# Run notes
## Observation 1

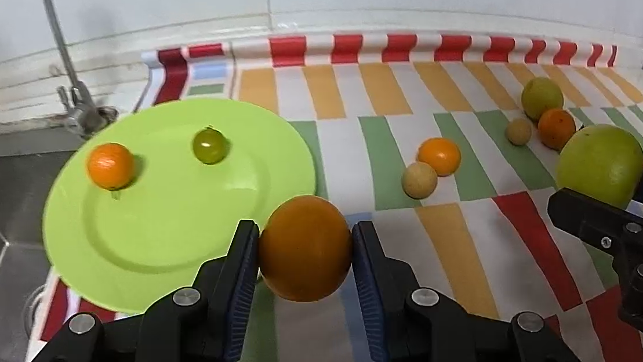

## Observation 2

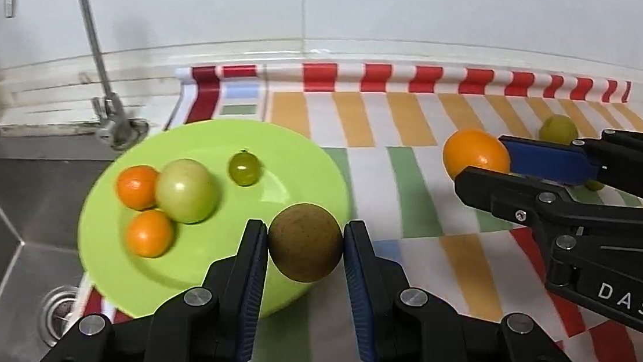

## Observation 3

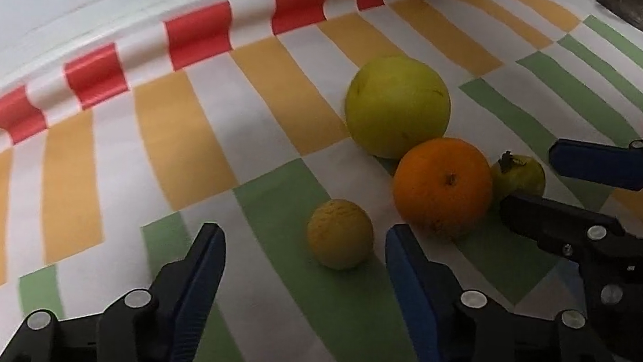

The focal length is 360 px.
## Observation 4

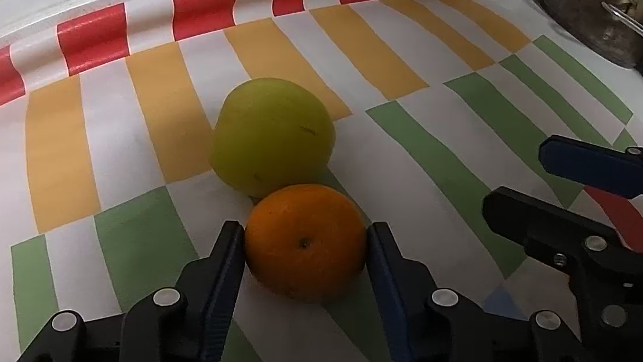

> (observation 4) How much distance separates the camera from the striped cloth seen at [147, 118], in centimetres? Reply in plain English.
Looks like 17.4 centimeters.
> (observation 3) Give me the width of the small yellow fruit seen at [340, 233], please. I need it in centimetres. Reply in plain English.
It's about 2.6 centimeters across.
